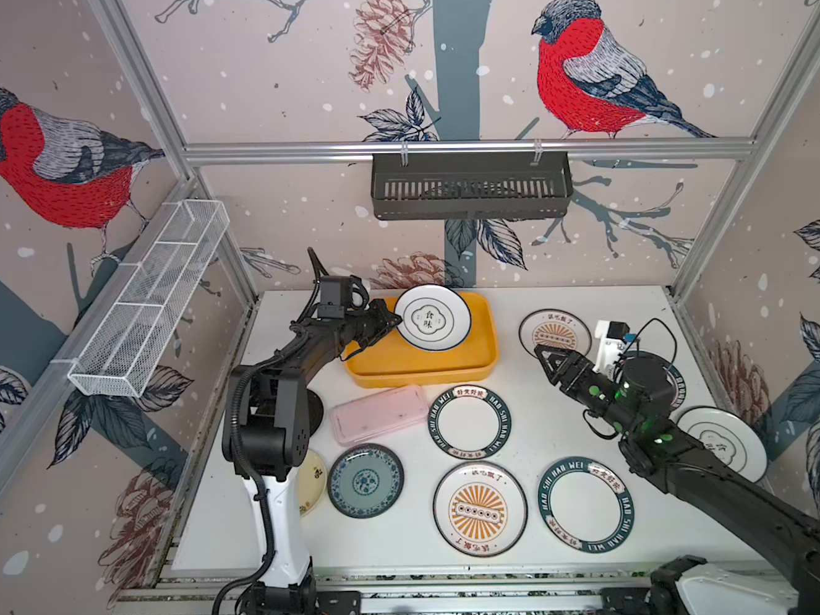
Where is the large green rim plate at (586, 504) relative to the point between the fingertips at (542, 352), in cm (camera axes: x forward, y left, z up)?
6.0, -9.7, -29.3
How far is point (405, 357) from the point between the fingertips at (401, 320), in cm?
9.0
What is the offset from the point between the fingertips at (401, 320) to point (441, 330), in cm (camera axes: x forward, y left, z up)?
0.6, -9.0, -2.2
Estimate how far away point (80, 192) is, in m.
0.711
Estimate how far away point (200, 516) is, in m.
0.866
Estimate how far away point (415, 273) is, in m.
1.228
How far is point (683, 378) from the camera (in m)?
1.029
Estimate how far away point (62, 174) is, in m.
0.679
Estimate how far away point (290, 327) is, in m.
0.769
